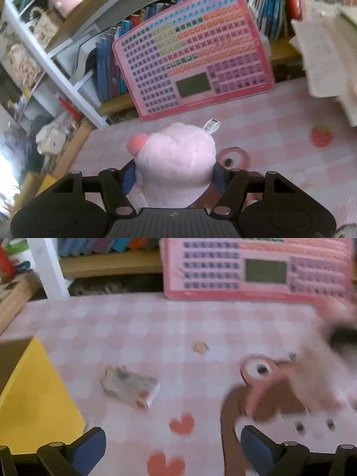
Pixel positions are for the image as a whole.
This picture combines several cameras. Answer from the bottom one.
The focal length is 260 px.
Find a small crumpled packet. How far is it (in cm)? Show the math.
Pixel: (130, 387)
Endpoints: (121, 402), (135, 372)
Apparent size = sqrt((135 - 121)^2 + (402 - 372)^2) = 33 px
Real size ≈ 3.5 cm
Depth = focal length * real size / apparent size = 260 * 3.5 / 33 = 27.6 cm
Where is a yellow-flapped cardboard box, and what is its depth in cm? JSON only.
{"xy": [32, 399], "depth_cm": 16.5}
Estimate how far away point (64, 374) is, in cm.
30.7
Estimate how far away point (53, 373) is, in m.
0.196
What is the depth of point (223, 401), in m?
0.265
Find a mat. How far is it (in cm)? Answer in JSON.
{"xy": [174, 336], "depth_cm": 34.0}
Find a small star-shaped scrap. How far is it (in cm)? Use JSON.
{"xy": [201, 347], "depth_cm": 32.4}
